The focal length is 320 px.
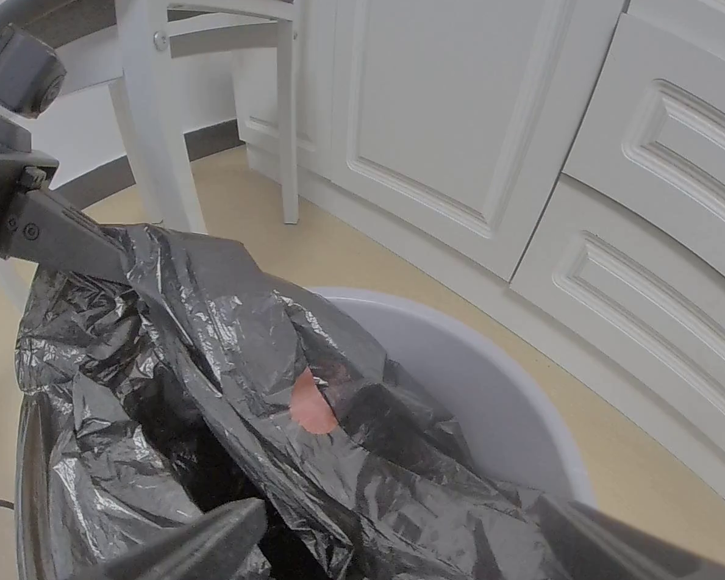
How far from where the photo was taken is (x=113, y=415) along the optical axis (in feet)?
0.37

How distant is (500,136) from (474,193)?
8.6 cm

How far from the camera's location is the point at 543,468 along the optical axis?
4.48 inches

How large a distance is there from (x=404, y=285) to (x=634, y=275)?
1.156 ft

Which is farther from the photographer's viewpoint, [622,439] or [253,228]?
[253,228]

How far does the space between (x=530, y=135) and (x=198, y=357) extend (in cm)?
39.0

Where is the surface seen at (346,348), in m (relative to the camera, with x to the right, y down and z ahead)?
(-0.008, 0.029, 0.155)

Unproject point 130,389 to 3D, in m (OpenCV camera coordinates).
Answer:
(-0.114, 0.043, 0.130)

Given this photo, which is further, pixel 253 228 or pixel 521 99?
pixel 253 228

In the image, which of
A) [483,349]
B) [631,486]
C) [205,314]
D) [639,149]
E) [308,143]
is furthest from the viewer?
[308,143]

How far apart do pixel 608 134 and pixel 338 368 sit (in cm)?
34.3

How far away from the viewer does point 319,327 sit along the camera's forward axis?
0.16 metres

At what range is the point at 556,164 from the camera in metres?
0.32

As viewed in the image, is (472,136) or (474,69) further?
(472,136)

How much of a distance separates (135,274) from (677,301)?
47.7 centimetres

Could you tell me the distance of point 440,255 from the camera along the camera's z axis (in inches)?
20.61

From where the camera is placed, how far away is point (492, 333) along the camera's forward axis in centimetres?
48.0

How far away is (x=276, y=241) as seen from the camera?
0.63 m

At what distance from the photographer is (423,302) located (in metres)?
0.52

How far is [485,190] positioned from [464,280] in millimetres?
158

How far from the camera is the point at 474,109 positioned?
0.36 metres

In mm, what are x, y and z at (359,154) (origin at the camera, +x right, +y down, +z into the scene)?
(-8, -238, 548)

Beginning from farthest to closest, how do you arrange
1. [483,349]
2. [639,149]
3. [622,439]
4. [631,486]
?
[622,439] > [631,486] > [639,149] > [483,349]
